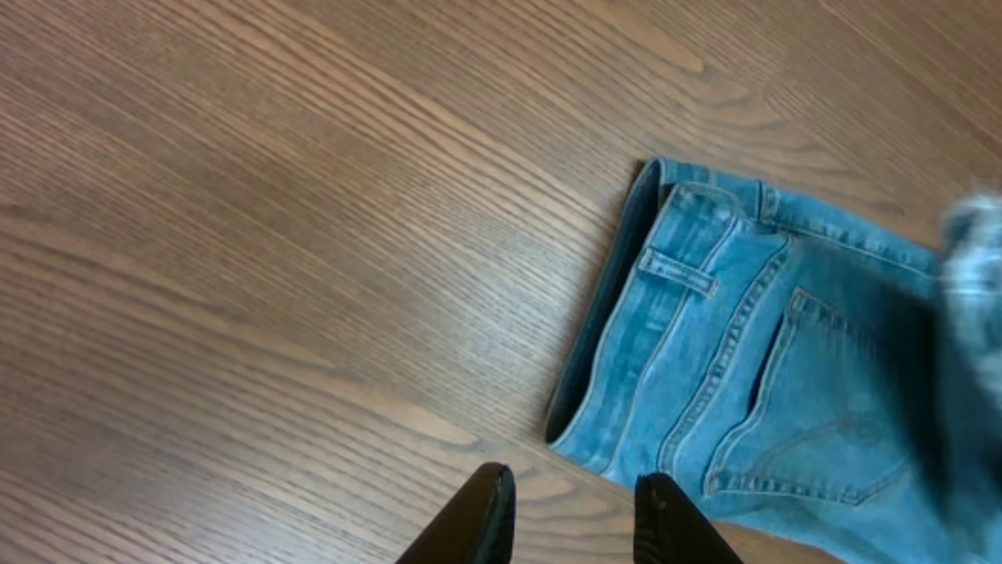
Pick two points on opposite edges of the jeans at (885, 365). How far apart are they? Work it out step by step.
Actual size ≈ 22.5 cm
Edges: (807, 541), (935, 256)
Size in the image = √((935 - 807)² + (541 - 256)²) = 312 px
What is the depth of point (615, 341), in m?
0.36
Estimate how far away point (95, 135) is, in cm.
32.3
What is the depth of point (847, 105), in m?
0.44
